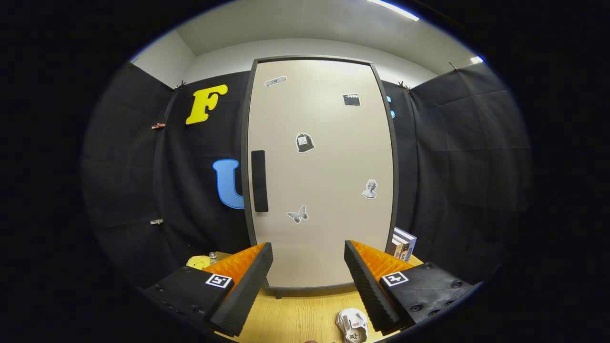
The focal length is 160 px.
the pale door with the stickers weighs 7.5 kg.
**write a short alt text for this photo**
fisheye view of an open gripper in front of a pale cabinet-like door with black and white stickers.

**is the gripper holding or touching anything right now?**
no, its jaws are open and there's nothing between them.

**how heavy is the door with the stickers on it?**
7.5 kg

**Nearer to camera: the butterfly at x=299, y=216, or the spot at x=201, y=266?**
The butterfly at x=299, y=216

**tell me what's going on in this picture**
an open gripper with orange pads is facing a pale door with a dark frame and some stickers on it, with black curtains and big colourful letters around it.

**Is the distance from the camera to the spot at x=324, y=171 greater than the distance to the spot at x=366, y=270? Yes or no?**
Yes

